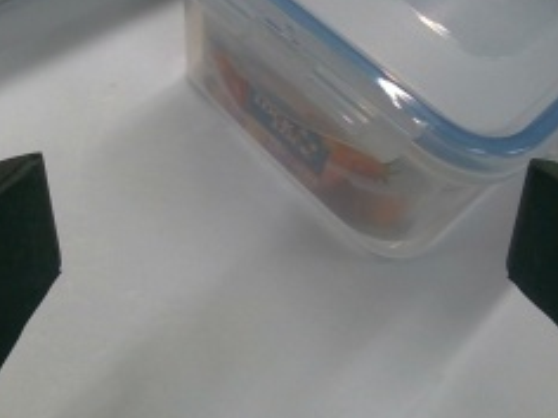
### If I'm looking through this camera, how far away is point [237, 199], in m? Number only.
0.173

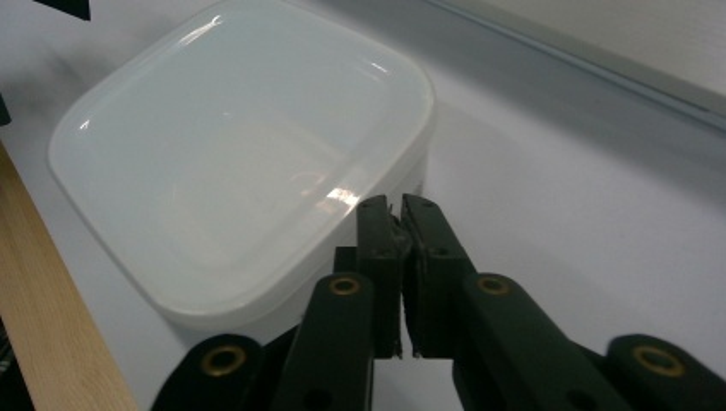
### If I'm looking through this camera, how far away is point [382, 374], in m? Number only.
0.141

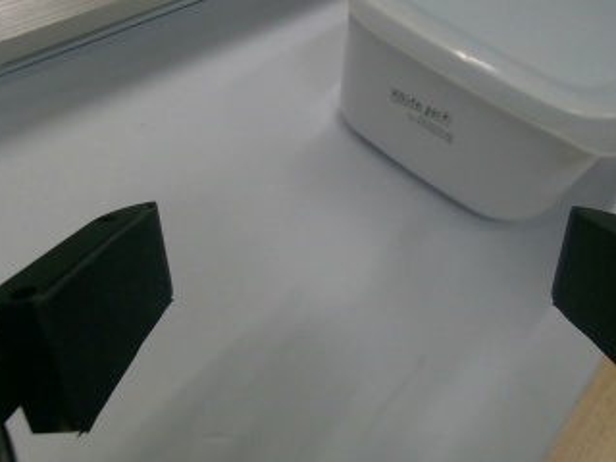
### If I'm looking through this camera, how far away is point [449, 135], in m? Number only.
0.149

